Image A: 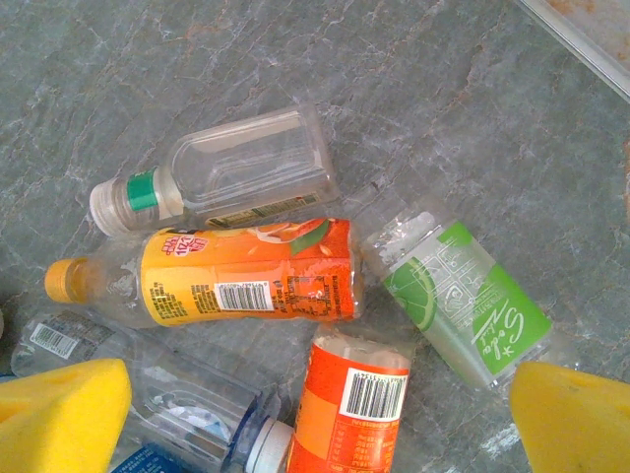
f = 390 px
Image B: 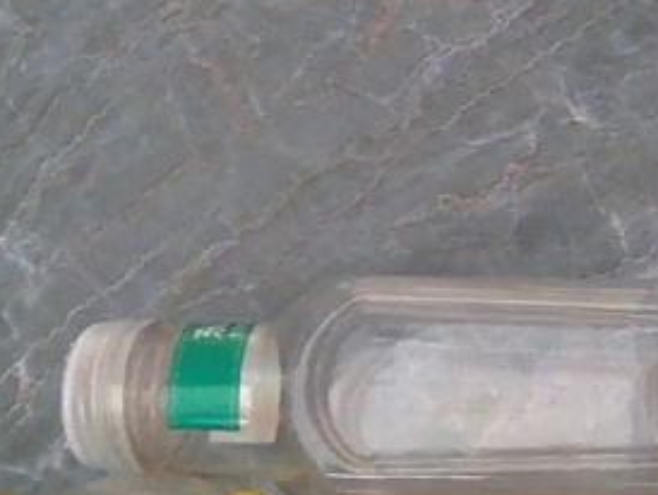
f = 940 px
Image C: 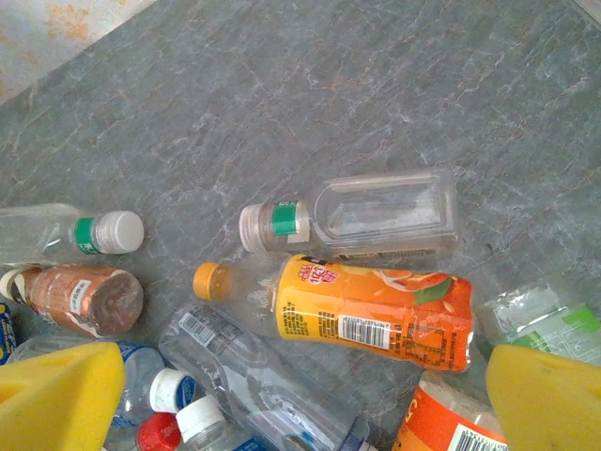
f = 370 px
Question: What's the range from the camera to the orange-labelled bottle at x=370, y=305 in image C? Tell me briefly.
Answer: I'd say 233 mm.

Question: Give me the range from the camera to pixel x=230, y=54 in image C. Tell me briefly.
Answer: I'd estimate 410 mm.

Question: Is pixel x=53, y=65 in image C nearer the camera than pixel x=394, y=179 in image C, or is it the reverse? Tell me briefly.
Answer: Pixel x=394, y=179 in image C, it seems.

